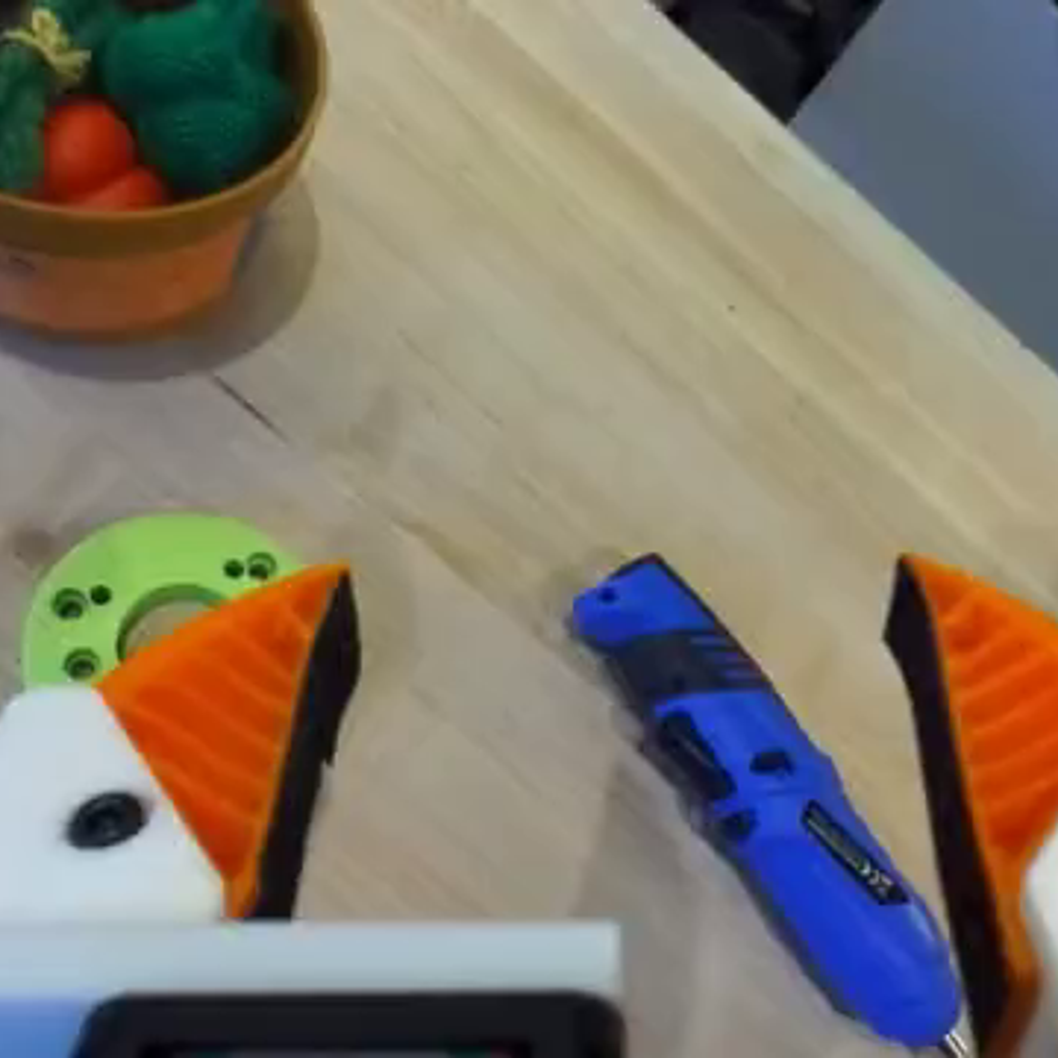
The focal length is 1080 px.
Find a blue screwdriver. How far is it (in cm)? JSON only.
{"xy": [745, 762], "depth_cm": 38.0}
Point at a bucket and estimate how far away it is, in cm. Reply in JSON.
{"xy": [77, 274], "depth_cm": 31.4}
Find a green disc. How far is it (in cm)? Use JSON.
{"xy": [163, 562], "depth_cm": 34.1}
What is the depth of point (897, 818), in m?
0.448
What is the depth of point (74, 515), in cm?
35.3
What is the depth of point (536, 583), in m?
0.415
